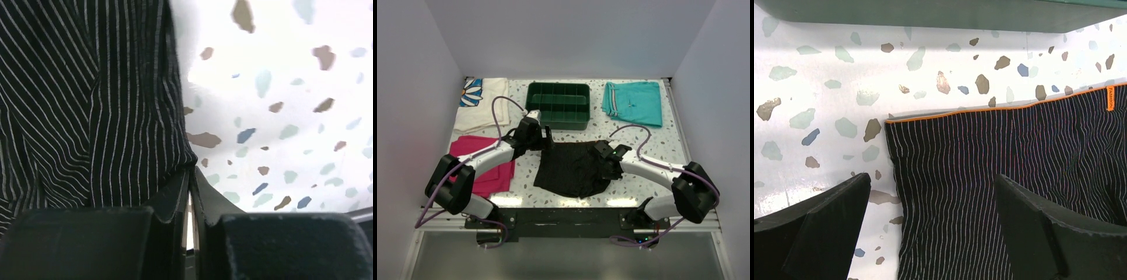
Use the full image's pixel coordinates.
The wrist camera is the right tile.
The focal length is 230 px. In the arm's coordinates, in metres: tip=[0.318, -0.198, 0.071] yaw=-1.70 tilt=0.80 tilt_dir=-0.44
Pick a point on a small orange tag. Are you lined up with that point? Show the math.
Small orange tag: pixel (1110, 98)
Spot straight below the gripper: (914, 163)
Error right in the image: about 0.239 m
Error up in the image: about 0.068 m
Image right, in the arm's axes = (cos(yaw), sin(yaw)) = (cos(-1.70), sin(-1.70)) = (-0.129, -0.992)
Image up, in the arm's axes = (-sin(yaw), cos(yaw)) = (0.992, -0.129)
Move = error right * image right + error up * image up = 0.239 * (-0.129, -0.992) + 0.068 * (0.992, -0.129) = (0.037, -0.246) m
New position = tip + move = (0.318, -0.198) + (0.037, -0.246) = (0.355, -0.444) m
Distance to move = sqrt(0.037^2 + (-0.246)^2) = 0.249 m
Lined up (within 0.02 m)? 0.249 >= 0.02, so no
